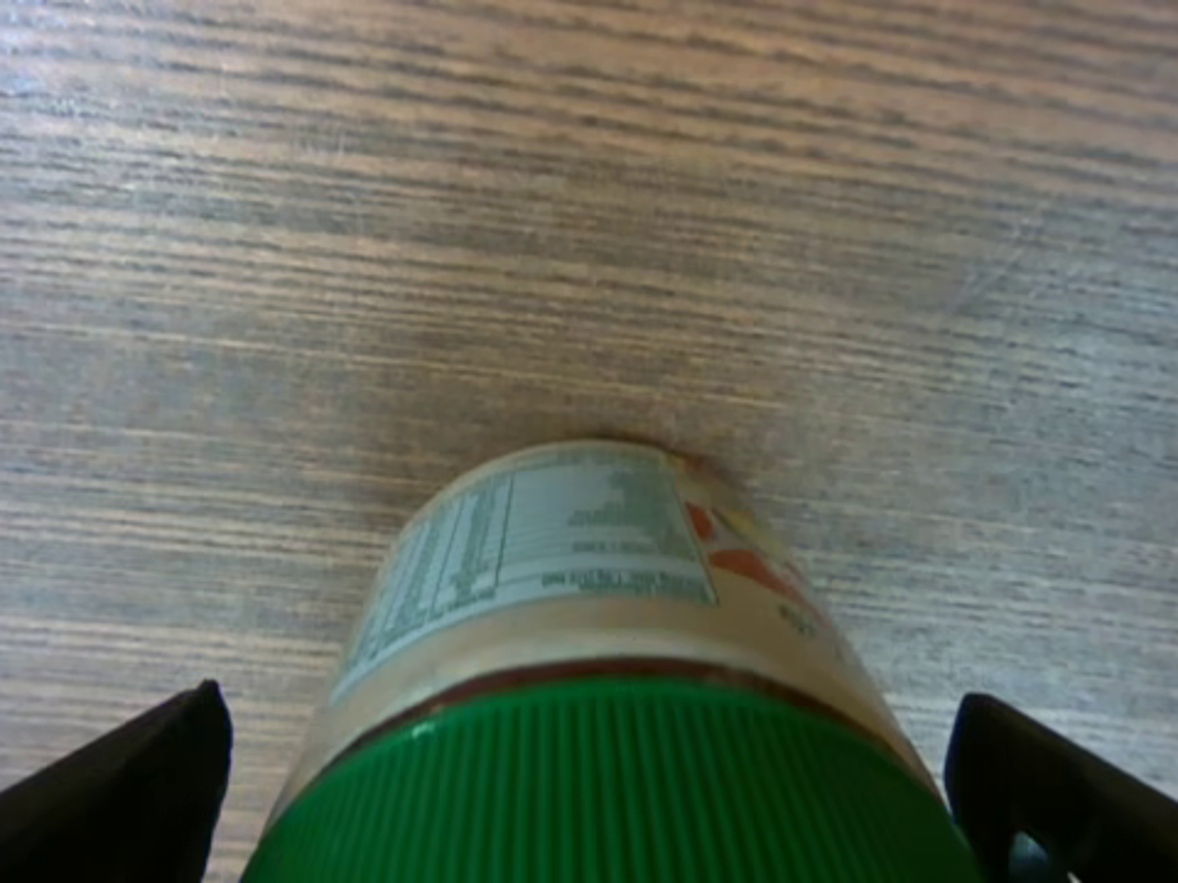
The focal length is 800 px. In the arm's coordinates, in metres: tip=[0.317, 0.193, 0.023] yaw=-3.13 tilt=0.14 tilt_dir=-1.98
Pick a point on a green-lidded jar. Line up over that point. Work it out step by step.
Green-lidded jar: at (604, 719)
Going straight down, the gripper lands at: (576, 594)
Error right in the image: about 0.000 m
Error up in the image: about 0.024 m, ignoring height (the point only appears below the landing spot because of the viewpoint)
Image right, in the arm's axes = (cos(yaw), sin(yaw)) = (cos(-3.13), sin(-3.13)) = (-1.000, -0.012)
Image up, in the arm's axes = (-sin(yaw), cos(yaw)) = (0.012, -1.000)
Move = error right * image right + error up * image up = 0.000 * (-1.000, -0.012) + 0.024 * (0.012, -1.000) = (0.000, -0.024) m
New position = tip + move = (0.317, 0.193) + (0.000, -0.024) = (0.317, 0.169) m
Length of the move = sqrt(0.000^2 + (-0.024)^2) = 0.024 m
Lined up to begin with (within 0.02 m)? 0.024 >= 0.02, so no
